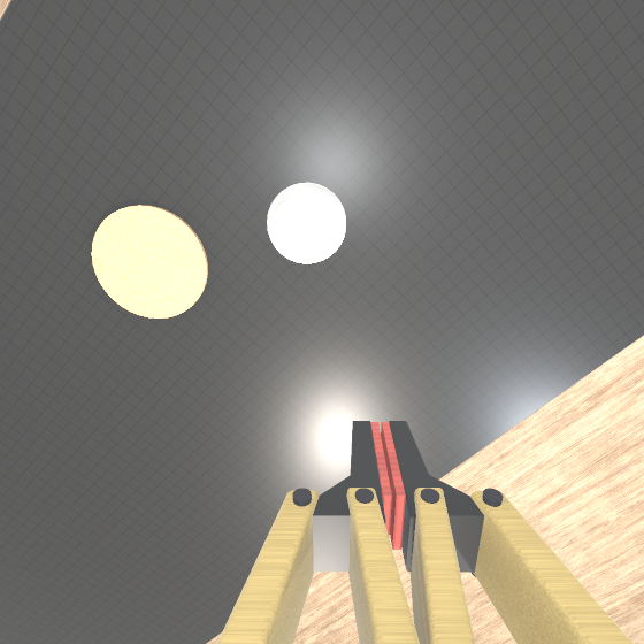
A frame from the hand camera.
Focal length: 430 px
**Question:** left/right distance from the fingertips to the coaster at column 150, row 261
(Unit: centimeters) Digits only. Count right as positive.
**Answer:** -16.0

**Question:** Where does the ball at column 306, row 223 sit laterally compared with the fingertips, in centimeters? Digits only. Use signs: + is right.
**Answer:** -3.0

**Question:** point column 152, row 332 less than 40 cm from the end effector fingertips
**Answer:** yes

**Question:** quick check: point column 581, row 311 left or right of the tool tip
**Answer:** right

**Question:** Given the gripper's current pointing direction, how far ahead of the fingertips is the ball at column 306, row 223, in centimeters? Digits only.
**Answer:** 16.8

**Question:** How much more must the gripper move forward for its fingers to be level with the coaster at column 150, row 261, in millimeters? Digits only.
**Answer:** 225

